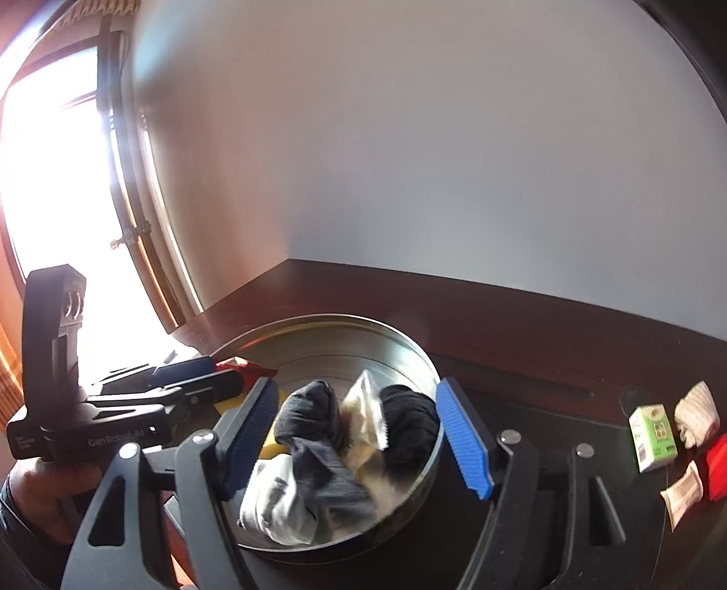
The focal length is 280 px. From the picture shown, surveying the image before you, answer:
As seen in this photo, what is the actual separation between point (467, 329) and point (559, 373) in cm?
13.6

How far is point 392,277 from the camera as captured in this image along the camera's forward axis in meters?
0.511

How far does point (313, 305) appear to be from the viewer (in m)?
0.452

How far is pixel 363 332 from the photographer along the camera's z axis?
10.89 inches

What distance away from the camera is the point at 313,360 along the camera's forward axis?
0.307m

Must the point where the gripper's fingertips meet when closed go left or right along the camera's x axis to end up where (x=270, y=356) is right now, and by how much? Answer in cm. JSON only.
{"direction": "left", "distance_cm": 10.0}

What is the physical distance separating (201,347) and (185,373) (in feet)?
0.819

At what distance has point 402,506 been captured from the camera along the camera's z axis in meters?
0.120

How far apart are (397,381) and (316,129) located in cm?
48.4

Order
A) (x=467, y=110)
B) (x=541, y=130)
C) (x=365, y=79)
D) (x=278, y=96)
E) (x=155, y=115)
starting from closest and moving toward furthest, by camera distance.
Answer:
(x=541, y=130) → (x=467, y=110) → (x=365, y=79) → (x=278, y=96) → (x=155, y=115)

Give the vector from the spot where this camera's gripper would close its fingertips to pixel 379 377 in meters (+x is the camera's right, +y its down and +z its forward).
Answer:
(0.021, 0.030, 0.139)

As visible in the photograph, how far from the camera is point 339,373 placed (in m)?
0.290

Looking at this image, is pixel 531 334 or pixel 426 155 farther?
pixel 426 155

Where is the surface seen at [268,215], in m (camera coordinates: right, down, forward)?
(-0.224, -0.241, 0.652)

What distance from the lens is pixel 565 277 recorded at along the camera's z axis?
14.31 inches

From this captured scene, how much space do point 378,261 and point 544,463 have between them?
20.30 inches

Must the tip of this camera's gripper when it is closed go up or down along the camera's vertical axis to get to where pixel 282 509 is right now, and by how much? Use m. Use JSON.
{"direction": "down", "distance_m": 0.077}

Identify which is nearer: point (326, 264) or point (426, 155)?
point (426, 155)

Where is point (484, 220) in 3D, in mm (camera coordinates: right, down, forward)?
(206, -145, 400)

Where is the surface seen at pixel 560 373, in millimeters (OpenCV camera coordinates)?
(227, 71, 245)

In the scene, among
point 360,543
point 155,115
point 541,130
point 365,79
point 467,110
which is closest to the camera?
point 360,543

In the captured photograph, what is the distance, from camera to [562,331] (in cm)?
29.9

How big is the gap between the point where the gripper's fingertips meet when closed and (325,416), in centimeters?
7.2

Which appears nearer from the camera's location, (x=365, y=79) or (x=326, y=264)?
(x=365, y=79)

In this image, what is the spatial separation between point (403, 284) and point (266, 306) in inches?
9.66

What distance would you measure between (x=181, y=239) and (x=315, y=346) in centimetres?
106.3

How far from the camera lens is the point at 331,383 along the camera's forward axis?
0.931 ft
